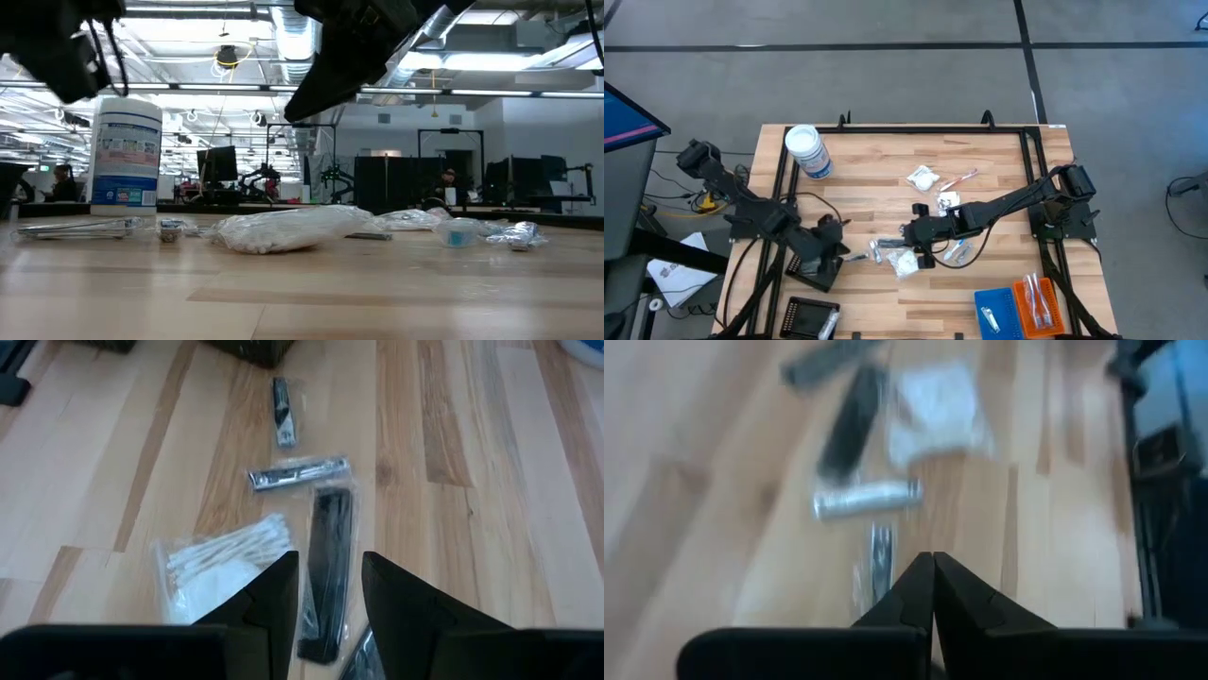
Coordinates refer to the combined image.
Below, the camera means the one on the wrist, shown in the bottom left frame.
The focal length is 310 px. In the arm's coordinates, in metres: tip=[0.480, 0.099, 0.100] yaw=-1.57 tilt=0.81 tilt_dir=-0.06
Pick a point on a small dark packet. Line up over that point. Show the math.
Small dark packet: at (283, 410)
Spot straight below the gripper: (307, 607)
Offset right in the picture ≈ -0.022 m
Offset up in the picture ≈ 0.164 m
Picture right, in the arm's axes = (cos(yaw), sin(yaw)) = (cos(-1.57), sin(-1.57)) = (0.001, -1.000)
Picture up, in the arm's axes = (-sin(yaw), cos(yaw)) = (1.000, 0.001)
Move = offset right * picture right + offset up * picture up = -0.022 * (0.001, -1.000) + 0.164 * (1.000, 0.001) = (0.164, 0.022) m
New position = tip + move = (0.480, 0.099) + (0.164, 0.022) = (0.644, 0.121) m
Distance to move = sqrt(0.164^2 + 0.022^2) = 0.165 m
Lined up before moving (within 0.02 m)? 0.165 >= 0.02, so no
